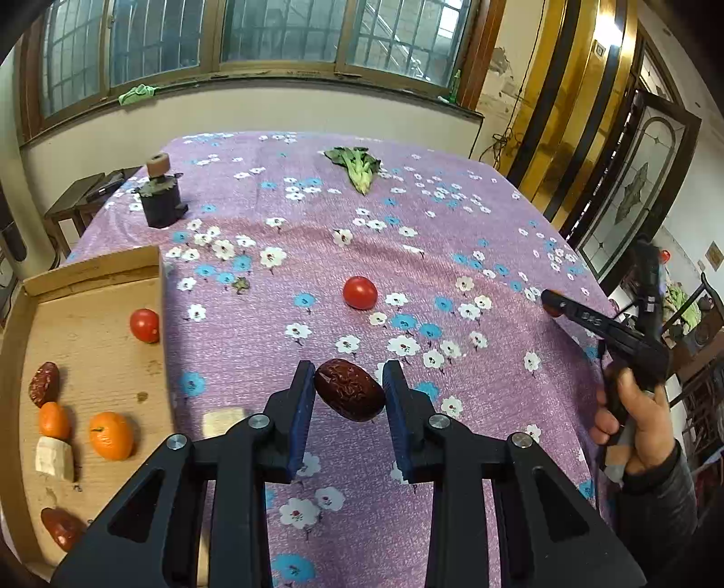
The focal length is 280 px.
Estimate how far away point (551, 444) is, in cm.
19.1
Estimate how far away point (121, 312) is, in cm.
20.6
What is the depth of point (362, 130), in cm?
117.5
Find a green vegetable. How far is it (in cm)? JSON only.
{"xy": [360, 164], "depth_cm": 45.3}
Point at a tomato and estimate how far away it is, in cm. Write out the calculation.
Position in the image: (358, 292)
Edges: (343, 287), (376, 298)
Size in pixels = sqrt((376 - 343)^2 + (298 - 287)^2) = 35 px
Real size ≈ 3.2 cm
Distance from the camera = focal length * real size / size in pixels = 280 * 3.2 / 35 = 25.6 cm
